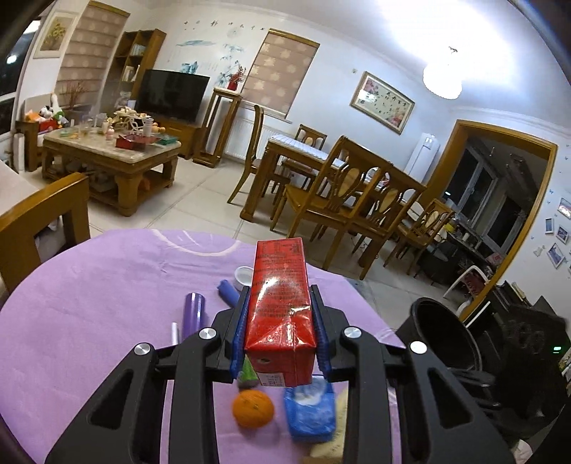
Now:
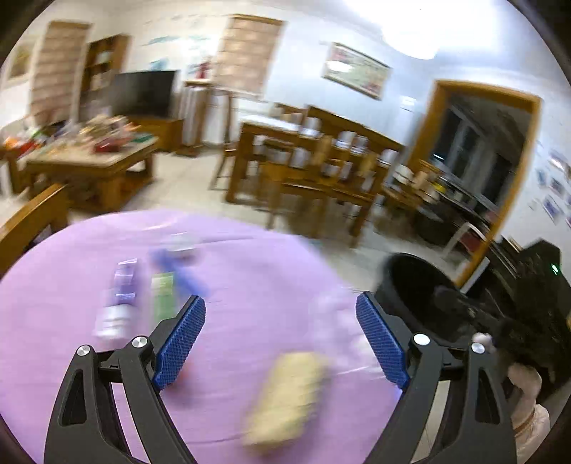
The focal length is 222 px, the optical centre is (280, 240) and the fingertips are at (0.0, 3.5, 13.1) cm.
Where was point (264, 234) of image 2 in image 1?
[316, 273]
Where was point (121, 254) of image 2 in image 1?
[176, 280]
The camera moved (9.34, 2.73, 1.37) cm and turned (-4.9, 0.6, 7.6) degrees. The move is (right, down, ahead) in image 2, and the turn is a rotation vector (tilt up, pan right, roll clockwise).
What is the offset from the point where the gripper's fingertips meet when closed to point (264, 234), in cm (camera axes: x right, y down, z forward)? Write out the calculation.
Match in image 1: (316, 273)
Lens distortion: small
With the camera's turn undone = (316, 273) rotated by (4.9, -0.6, -7.6) degrees = (316, 249)
Shift in x = 316 − 264 = 52 px
Pixels from centre = 316 − 280 = 36 px
Depth = (focal length × move right − pixels from centre × move ahead) ÷ shift = (222 × 9.34 − 36 × 1.37) ÷ 52 = (2073.48 − 49.32) ÷ 52 = 2024.16 ÷ 52 = 38.9 cm
Right of the camera = (x − centre x) × depth ÷ focal length = (264 − 280) × 38.9 ÷ 222 = -2.8 cm
Down from the camera = (y − centre y) × depth ÷ focal length = (234 − 240) × 38.9 ÷ 222 = -1.1 cm
From the fingertips = (right, down, depth) − fingertips = (-2.8, -1.1, 38.9) − (0.0, 3.5, 13.1) = (-2.8, -4.6, 25.8) cm
Between the fingers? no
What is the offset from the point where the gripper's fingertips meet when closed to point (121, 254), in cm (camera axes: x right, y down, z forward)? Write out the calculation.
Match in image 1: (176, 280)
Lens distortion: too large to triangulate
Estimated depth ≈ 24.7 cm
Right of the camera ≈ -21.9 cm
Down from the camera ≈ 2.0 cm
From the fingertips = (right, down, depth) − fingertips = (-21.9, 2.0, 24.7) − (0.0, 3.5, 13.1) = (-21.9, -1.5, 11.6) cm
Between the fingers? no
